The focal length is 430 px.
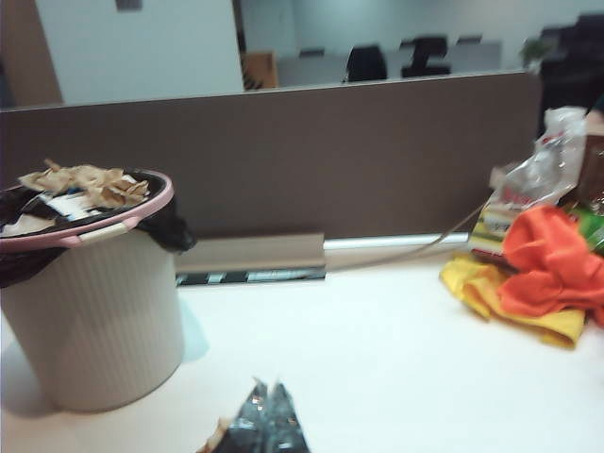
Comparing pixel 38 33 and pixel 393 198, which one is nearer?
pixel 393 198

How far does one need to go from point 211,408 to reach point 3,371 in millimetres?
345

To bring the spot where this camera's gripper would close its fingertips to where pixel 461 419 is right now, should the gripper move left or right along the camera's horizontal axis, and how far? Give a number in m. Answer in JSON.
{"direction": "right", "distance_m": 0.186}

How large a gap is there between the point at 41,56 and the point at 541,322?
2.161 meters

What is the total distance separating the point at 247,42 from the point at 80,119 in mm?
4517

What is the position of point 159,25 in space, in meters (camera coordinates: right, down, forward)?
(-0.738, -0.995, 2.146)

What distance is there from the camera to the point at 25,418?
548 millimetres

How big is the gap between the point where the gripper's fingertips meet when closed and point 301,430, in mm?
447

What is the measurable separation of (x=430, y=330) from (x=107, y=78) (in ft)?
6.440

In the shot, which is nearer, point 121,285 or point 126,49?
point 121,285

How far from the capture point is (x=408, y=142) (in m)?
0.837

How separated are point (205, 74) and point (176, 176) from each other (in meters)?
1.699

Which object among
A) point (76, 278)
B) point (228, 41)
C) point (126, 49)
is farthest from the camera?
point (228, 41)

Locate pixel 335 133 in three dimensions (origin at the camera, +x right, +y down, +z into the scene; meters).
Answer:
(0.054, -0.178, 0.832)

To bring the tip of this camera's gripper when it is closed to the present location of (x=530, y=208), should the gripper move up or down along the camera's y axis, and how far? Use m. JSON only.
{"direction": "up", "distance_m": 0.065}

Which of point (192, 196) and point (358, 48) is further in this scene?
point (358, 48)

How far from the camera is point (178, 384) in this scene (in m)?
0.586

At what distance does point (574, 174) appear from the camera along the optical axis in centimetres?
72.9

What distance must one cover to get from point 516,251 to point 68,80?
6.507 feet

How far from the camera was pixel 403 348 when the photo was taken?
61.9cm

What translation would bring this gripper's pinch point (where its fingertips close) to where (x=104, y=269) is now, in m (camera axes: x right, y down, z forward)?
(-0.216, 0.012, 0.381)

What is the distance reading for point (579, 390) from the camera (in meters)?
0.524

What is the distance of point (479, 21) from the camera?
14.967 feet

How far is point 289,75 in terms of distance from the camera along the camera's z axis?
4650 millimetres

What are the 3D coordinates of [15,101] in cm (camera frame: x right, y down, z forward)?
(-156.3, -66.3, 230.3)

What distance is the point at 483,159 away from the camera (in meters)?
0.849

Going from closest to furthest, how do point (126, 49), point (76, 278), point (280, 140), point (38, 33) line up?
point (76, 278) → point (280, 140) → point (38, 33) → point (126, 49)
